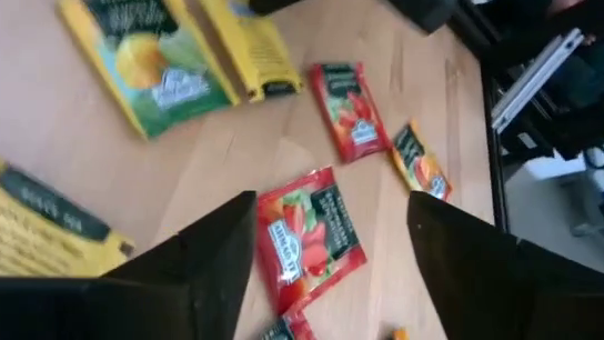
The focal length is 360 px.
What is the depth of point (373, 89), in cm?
30.8
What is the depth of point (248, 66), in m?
0.22
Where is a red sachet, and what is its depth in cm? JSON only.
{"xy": [305, 231], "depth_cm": 20.5}
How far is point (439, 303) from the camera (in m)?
0.08
